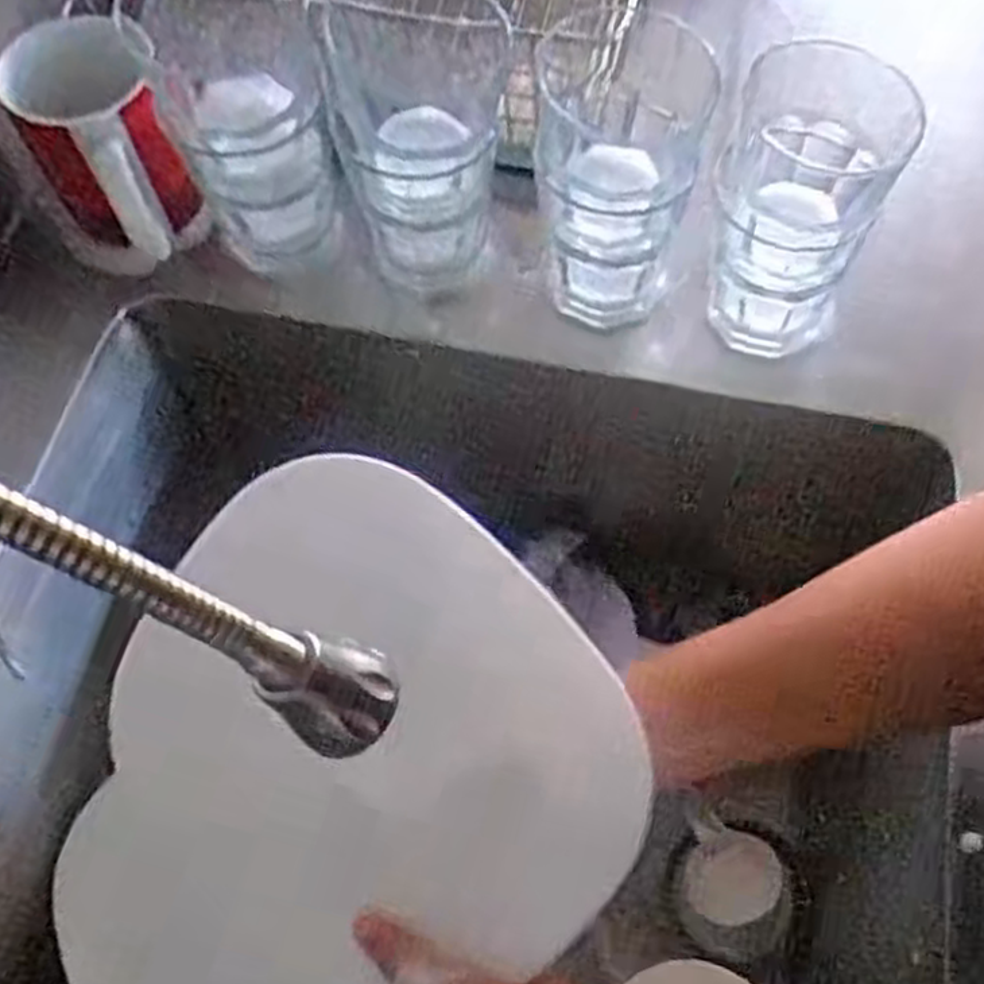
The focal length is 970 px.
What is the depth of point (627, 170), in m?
0.507
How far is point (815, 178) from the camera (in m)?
0.487
